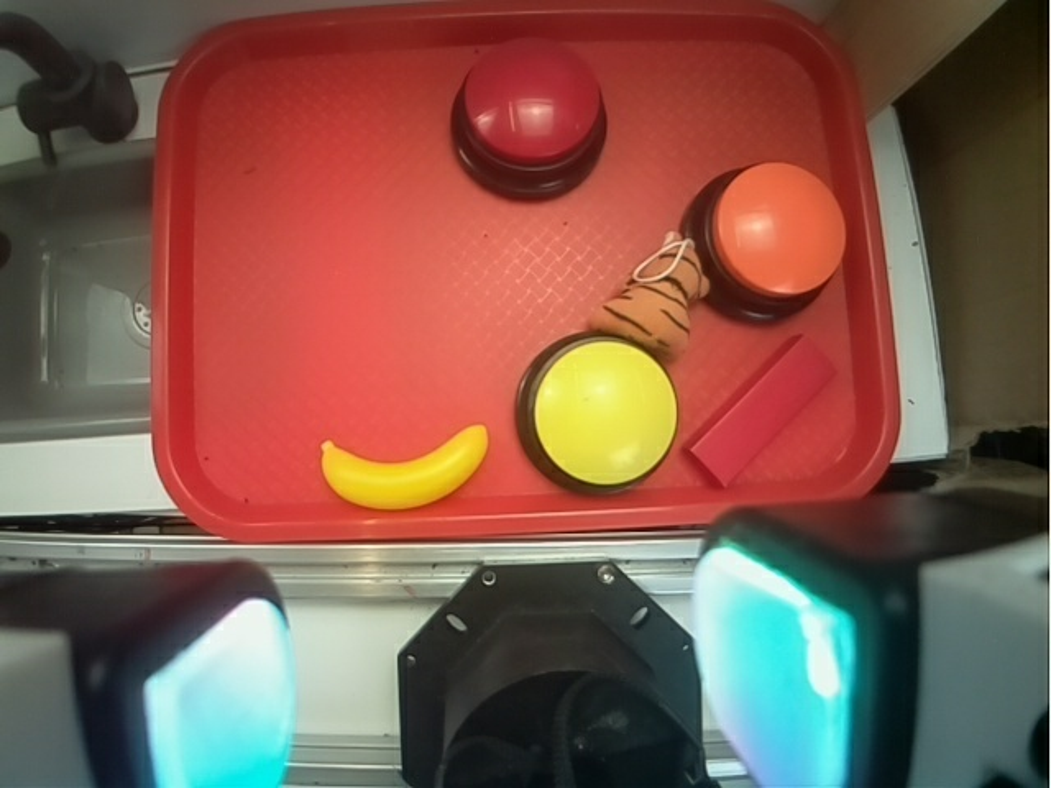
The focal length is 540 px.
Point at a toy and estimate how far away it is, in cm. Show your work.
Location: (656, 307)
Opposite edges: (631, 275), (689, 328)
Size in the image = √((689 − 631)² + (328 − 275)²) = 79 px
Physical size ≈ 4.0 cm
Depth = focal length × physical size ÷ size in the image = 540 × 4.0 ÷ 79 = 27.3 cm
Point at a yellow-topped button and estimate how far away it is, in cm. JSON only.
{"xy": [601, 411], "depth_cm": 26.5}
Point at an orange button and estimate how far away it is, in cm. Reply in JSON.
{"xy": [777, 232], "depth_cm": 27.0}
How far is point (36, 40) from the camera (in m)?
0.25
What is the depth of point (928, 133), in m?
0.31
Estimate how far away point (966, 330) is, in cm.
30.1
